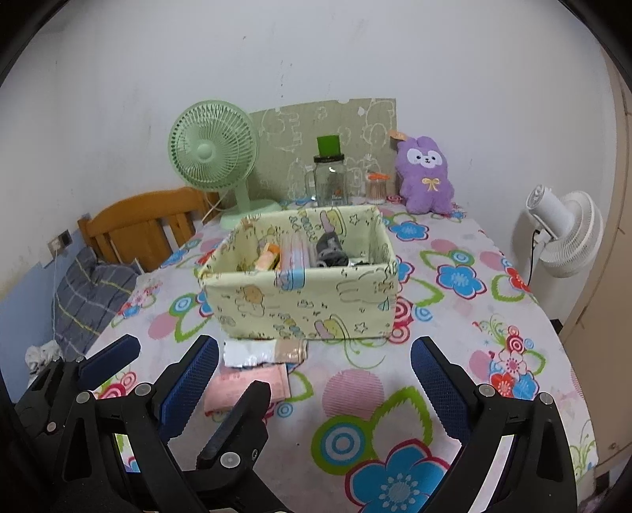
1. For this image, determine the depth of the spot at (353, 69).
46.5 cm
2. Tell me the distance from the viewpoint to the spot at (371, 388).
20.6 cm
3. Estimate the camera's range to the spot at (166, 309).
34.2 cm
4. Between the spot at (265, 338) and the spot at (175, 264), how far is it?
33.0 cm
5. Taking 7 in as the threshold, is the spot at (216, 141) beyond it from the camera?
yes
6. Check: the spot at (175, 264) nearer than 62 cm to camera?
yes
